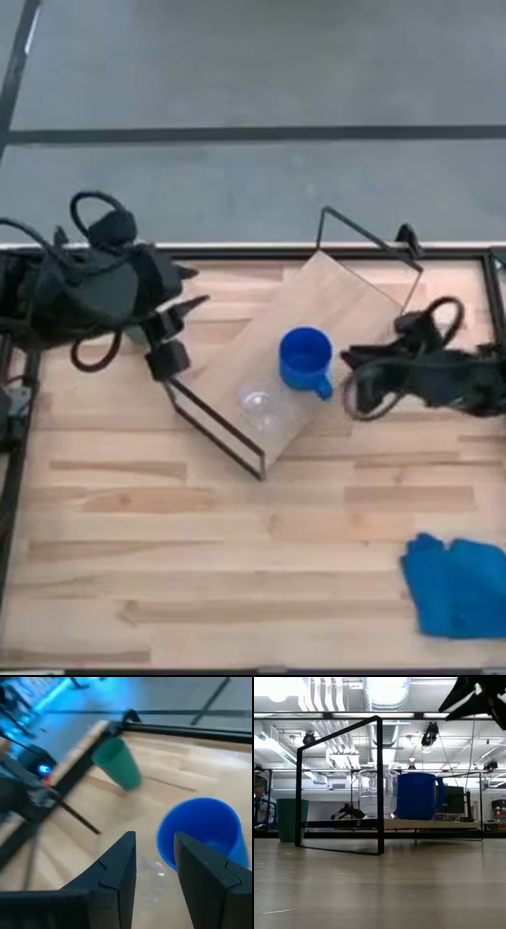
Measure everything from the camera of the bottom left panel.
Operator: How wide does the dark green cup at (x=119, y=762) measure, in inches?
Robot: I'd estimate 2.6 in.
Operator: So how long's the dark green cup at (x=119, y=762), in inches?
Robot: Best guess, 4.9 in.
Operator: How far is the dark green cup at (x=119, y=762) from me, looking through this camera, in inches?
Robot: The depth is 18.3 in.
